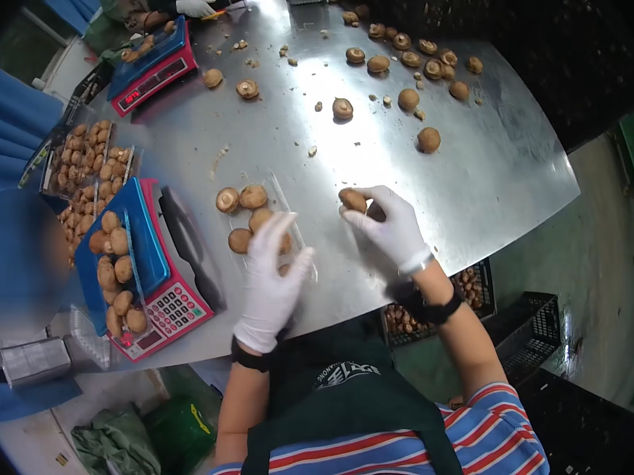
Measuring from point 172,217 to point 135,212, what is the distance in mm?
101

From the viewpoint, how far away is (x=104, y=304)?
31.2 cm

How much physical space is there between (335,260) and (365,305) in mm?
94

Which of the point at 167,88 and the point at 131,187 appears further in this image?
the point at 167,88

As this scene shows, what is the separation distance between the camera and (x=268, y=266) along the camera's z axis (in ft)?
0.88

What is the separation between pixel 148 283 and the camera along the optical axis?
1.089 ft

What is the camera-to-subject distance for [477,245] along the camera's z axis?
394 mm

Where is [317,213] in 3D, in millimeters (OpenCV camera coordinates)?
(1, -43, 427)

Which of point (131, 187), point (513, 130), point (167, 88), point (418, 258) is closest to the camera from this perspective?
point (418, 258)

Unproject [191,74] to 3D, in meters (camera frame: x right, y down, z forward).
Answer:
(-0.350, -0.463, 0.505)

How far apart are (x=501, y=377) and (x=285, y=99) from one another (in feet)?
2.12

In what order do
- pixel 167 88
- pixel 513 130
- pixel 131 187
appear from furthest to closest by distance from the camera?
pixel 167 88
pixel 513 130
pixel 131 187

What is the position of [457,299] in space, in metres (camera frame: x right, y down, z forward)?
(0.193, 0.083, 0.285)

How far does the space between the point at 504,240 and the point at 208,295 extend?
0.60m

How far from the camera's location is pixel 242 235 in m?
0.39

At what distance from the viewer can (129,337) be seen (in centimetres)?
36.9

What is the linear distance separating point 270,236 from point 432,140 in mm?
345

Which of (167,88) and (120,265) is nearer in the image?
(120,265)

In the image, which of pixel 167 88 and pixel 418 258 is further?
pixel 167 88

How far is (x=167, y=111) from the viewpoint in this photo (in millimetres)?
510

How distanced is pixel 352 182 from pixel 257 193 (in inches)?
6.68

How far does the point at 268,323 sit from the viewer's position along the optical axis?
0.26 metres

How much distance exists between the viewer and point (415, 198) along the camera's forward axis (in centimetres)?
41.7
